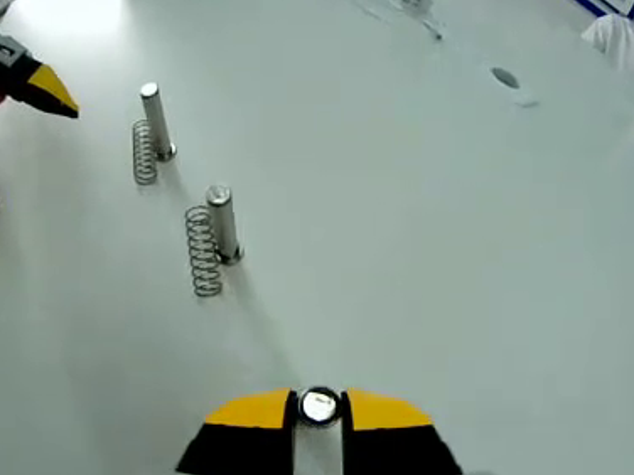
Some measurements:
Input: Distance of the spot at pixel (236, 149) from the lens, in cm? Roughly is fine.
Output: 24 centimetres
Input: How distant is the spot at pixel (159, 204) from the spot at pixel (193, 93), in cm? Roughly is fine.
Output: 11 centimetres
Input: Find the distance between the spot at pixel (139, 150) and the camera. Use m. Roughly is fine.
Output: 0.23 metres
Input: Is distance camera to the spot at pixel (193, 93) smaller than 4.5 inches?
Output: no
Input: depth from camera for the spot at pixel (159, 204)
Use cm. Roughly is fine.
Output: 21 centimetres
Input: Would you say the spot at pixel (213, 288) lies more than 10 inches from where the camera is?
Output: no
